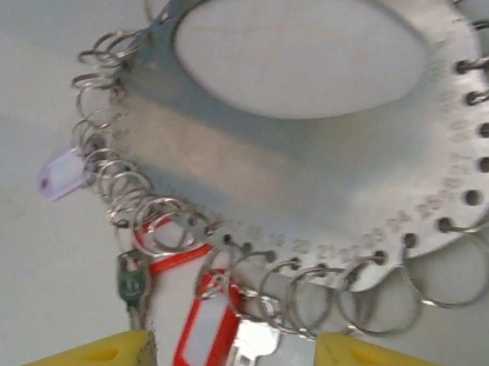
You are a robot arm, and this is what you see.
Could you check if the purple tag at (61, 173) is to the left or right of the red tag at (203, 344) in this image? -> left
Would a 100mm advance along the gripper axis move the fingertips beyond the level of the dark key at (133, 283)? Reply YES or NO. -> YES
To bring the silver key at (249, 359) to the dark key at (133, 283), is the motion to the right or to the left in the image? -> left
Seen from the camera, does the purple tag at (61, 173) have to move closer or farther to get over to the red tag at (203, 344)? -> closer
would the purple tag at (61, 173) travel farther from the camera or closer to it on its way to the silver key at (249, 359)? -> closer
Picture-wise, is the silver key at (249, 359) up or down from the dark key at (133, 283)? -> down
